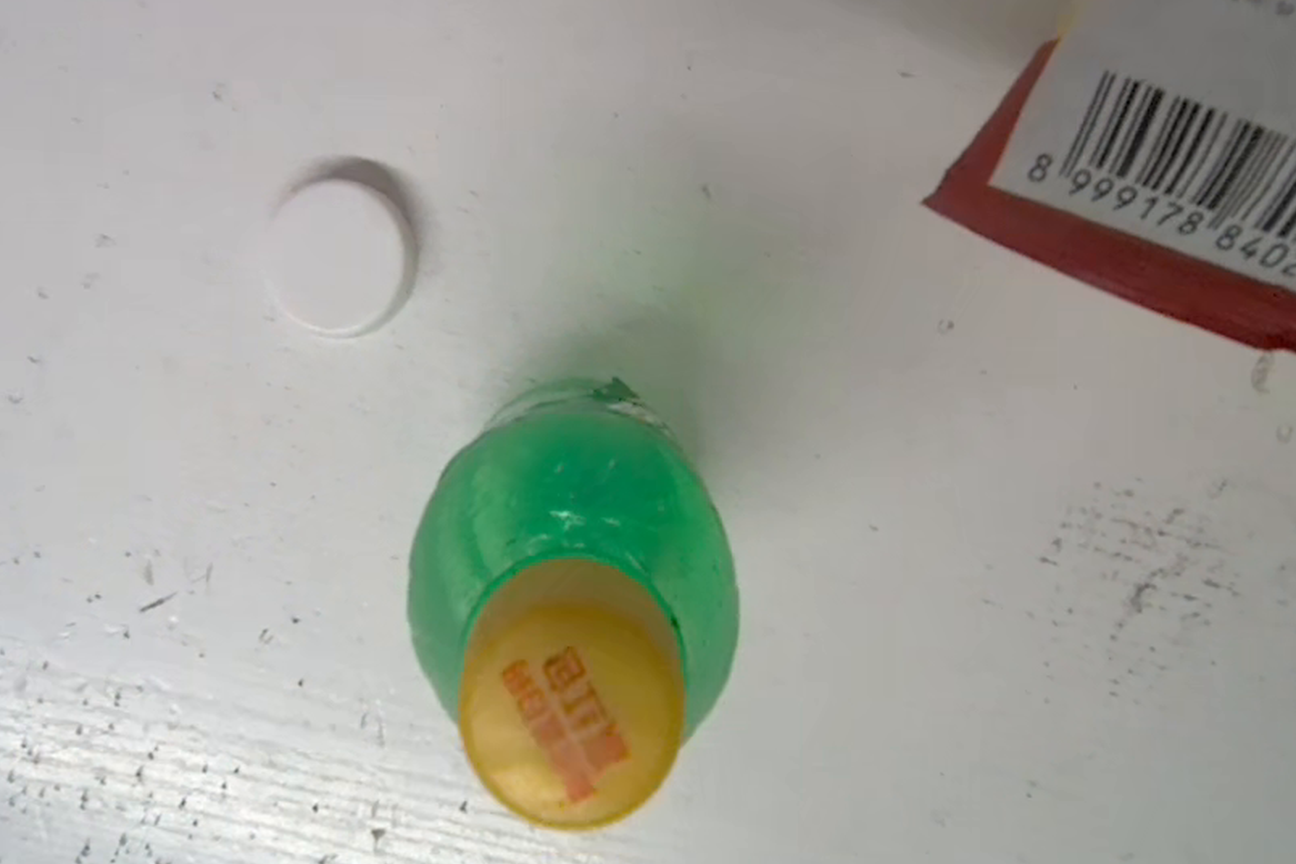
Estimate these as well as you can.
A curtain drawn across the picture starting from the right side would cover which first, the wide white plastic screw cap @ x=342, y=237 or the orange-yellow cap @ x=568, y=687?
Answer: The orange-yellow cap.
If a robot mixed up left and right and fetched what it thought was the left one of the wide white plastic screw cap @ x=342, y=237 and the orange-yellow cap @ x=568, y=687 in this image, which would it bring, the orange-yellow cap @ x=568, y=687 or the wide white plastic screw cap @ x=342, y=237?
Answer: The orange-yellow cap.
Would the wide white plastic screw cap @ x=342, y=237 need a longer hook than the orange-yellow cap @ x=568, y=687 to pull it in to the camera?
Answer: Yes.
